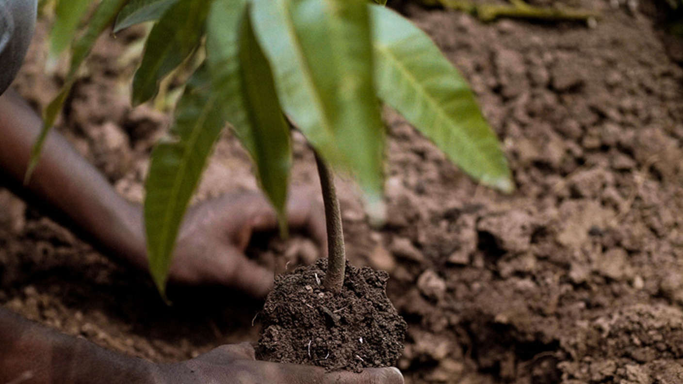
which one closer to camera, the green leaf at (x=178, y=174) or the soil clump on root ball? The green leaf, by the look of it.
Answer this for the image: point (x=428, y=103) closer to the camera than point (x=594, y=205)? Yes
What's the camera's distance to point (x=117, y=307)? About 1115 millimeters.
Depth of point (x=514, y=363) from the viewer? Roughly 1012 millimeters.
